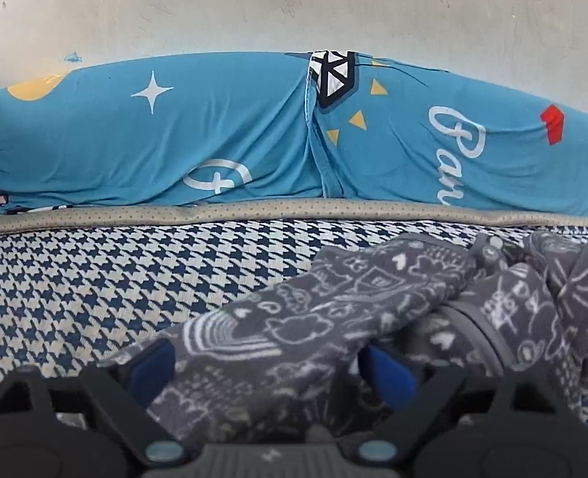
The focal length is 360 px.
What's the depth to the point at column 468, row 59 in centimeters? Reply in plain English. -> From the lens, the point at column 468, row 59 is about 44.4 centimetres away.
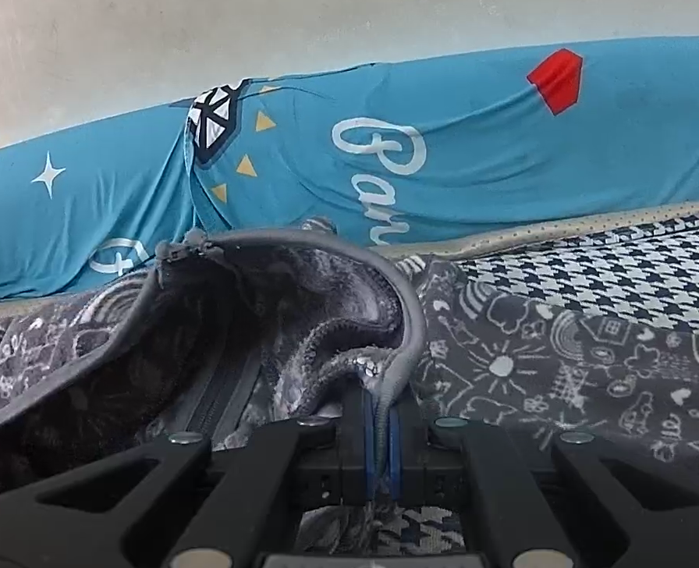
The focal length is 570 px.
What's the depth to the point at column 131, row 147 in centimeters? Reply in plain English. -> From the lens, the point at column 131, row 147 is about 55.4 centimetres away.
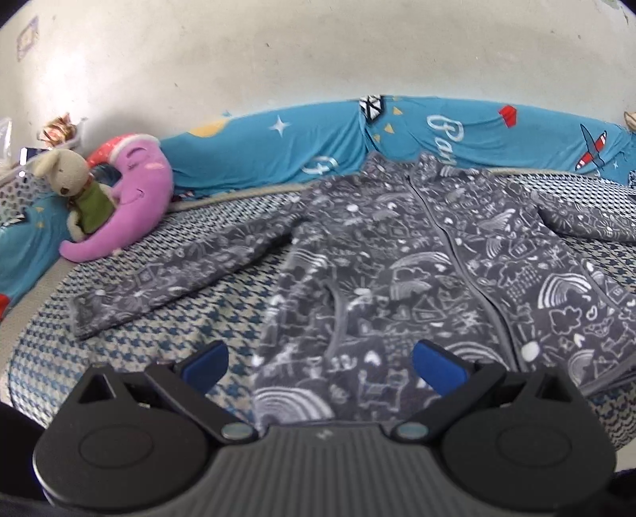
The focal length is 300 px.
What's the depth to the point at column 367, row 186 in centimeters? Reply in plain English. -> From the lens, the point at column 367, row 186 is about 50.0 centimetres away.
